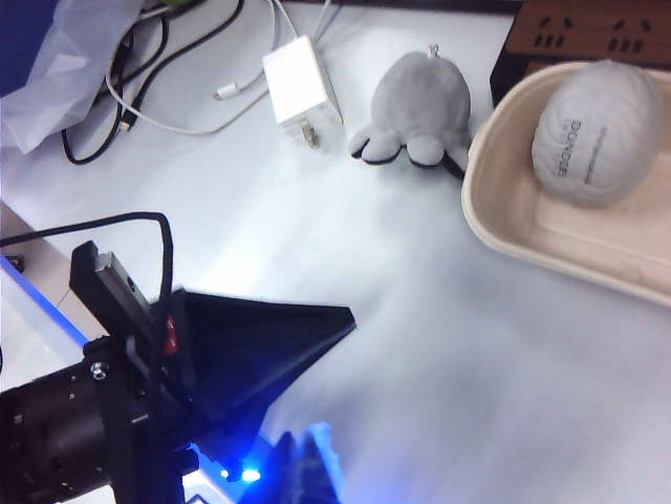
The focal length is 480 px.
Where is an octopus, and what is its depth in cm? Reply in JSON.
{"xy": [413, 112], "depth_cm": 27.3}
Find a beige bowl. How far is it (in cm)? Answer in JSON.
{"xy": [503, 225], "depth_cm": 28.4}
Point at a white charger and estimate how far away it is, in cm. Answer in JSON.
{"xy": [301, 88], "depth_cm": 35.4}
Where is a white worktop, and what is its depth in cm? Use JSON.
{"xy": [439, 315], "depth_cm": 29.6}
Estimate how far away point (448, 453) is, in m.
0.27
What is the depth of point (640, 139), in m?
0.23
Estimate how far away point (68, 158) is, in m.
0.47
